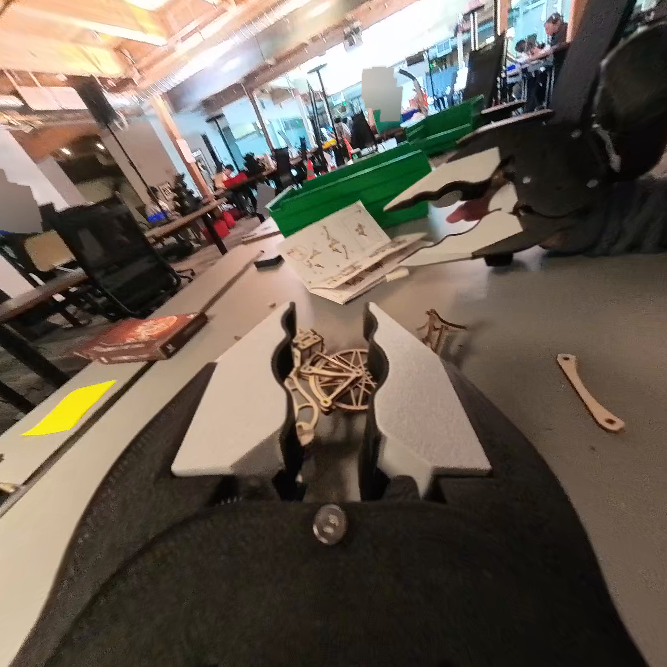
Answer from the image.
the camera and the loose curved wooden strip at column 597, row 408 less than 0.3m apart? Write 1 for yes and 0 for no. 1
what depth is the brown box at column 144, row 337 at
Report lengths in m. 0.419
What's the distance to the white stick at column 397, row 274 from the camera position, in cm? 34.2
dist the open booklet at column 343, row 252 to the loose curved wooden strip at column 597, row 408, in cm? 34.7
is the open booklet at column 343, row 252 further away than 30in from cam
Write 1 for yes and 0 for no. 0
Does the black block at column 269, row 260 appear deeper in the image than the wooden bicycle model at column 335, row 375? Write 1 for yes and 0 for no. 1
